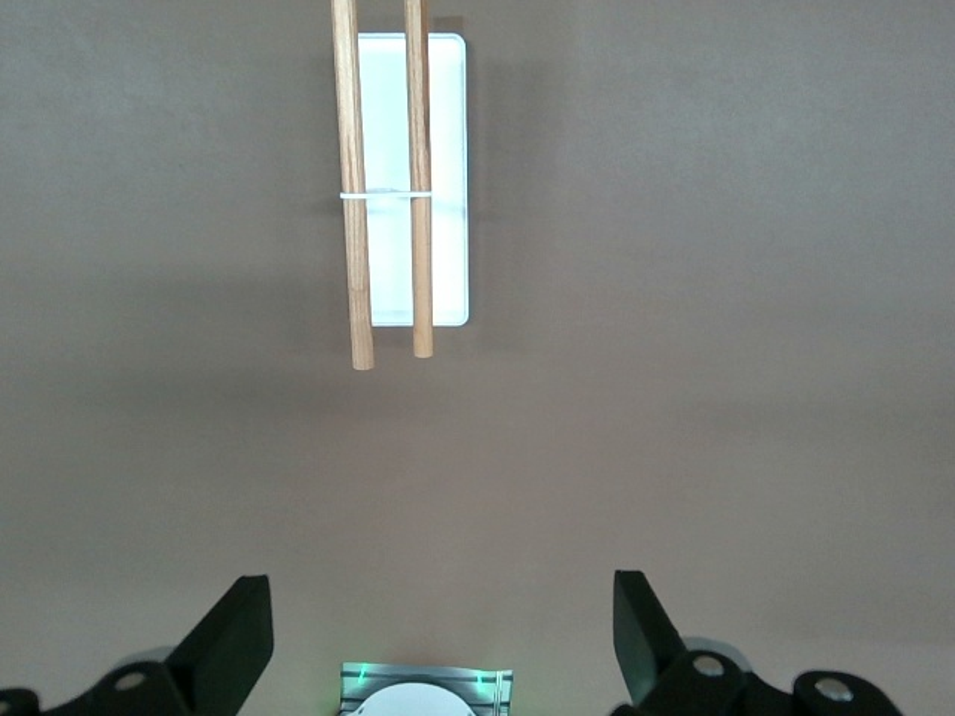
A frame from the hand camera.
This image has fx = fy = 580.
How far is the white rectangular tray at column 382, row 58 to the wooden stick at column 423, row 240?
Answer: around 17.4 centimeters
